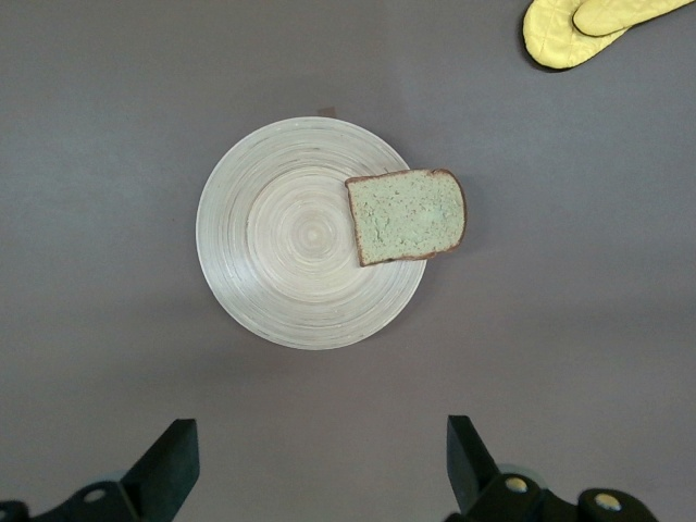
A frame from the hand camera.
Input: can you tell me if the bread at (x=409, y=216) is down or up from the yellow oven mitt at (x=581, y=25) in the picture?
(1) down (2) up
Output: (1) down
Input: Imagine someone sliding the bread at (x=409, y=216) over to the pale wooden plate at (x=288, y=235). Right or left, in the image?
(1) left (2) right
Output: (1) left
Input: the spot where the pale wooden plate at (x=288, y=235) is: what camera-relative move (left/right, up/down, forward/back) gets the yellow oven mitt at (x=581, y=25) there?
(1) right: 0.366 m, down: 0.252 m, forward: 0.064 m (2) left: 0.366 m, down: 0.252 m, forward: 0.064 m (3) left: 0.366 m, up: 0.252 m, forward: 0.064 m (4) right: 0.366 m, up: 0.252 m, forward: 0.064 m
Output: (2) left: 0.366 m, down: 0.252 m, forward: 0.064 m
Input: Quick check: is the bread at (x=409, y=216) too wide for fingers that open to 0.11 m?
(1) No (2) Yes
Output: (2) Yes
